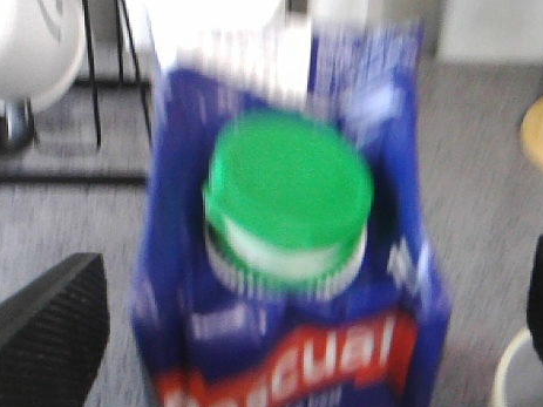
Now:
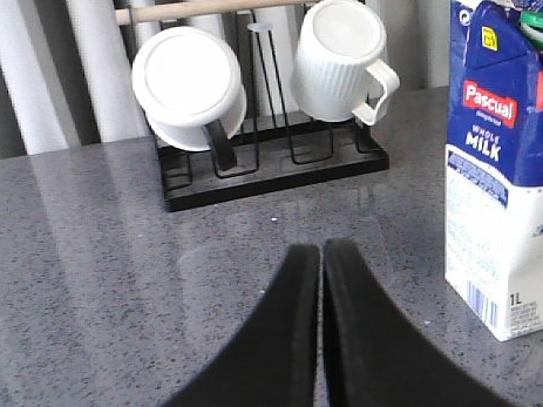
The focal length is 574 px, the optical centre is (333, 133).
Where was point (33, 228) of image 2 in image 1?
out of view
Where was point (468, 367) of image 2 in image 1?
out of view
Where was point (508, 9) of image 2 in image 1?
[223, 102]
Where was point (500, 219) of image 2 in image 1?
out of view
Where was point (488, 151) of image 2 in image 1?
hidden
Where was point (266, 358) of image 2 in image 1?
on the gripper
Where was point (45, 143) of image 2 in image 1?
out of view
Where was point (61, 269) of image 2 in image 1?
out of view
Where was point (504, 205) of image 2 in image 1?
out of view
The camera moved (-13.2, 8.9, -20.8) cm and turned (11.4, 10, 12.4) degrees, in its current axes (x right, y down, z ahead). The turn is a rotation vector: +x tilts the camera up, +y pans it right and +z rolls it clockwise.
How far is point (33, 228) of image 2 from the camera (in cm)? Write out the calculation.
Same point in image 1: out of view, so can't triangulate
Depth ≈ 51.7 cm
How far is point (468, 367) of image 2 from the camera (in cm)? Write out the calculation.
Same point in image 1: out of view, so can't triangulate
Depth ≈ 33.5 cm
